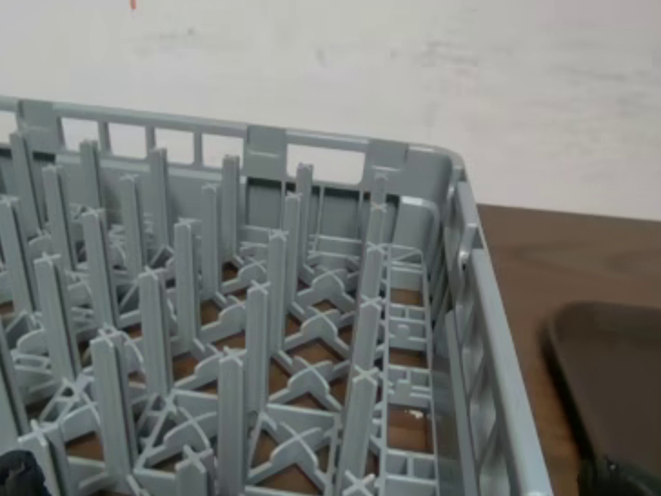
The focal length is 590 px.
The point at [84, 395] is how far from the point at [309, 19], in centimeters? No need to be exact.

~39 centimeters

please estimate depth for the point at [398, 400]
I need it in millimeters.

~337 millimeters

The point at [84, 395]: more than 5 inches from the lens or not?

Yep

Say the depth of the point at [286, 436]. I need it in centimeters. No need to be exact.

~30 centimeters

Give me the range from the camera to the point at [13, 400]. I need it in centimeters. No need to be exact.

~26 centimeters

